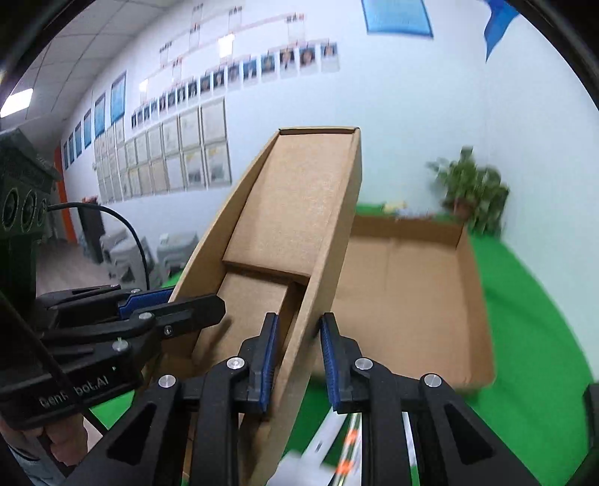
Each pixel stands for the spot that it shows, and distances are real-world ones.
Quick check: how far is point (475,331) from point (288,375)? 36.5 cm.
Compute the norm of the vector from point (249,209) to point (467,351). 39.2 cm.
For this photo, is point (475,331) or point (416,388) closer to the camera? Point (416,388).
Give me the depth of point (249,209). 15.5 cm.
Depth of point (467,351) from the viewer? 29.0 cm.
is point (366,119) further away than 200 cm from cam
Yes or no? No.
